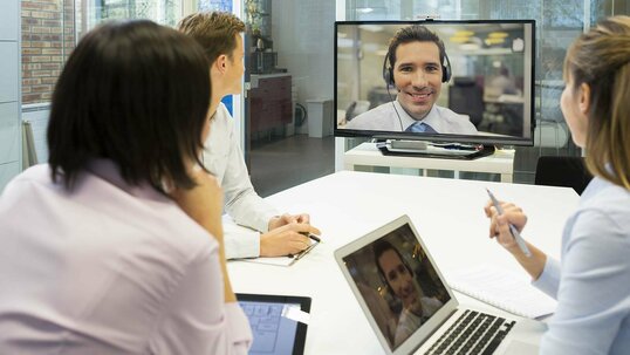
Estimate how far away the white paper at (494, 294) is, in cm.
168.2
